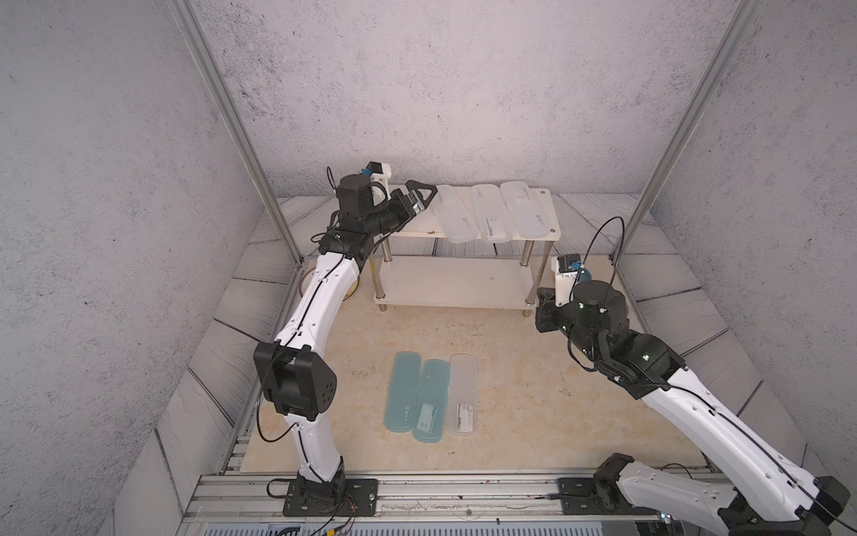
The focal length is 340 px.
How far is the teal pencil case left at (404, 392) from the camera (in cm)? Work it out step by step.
Edges: (398, 433), (409, 350)
Physical span ≈ 22.6 cm
Span in pixels = √((409 − 398)² + (433 − 350)²) = 84 px
Depth = focal length × physical span / span in pixels = 340 × 22.6 / 84 = 91.5 cm
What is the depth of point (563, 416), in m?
0.867
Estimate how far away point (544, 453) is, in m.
0.813
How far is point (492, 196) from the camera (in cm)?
87.6
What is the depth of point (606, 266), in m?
1.216
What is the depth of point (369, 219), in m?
0.659
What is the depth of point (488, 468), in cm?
79.5
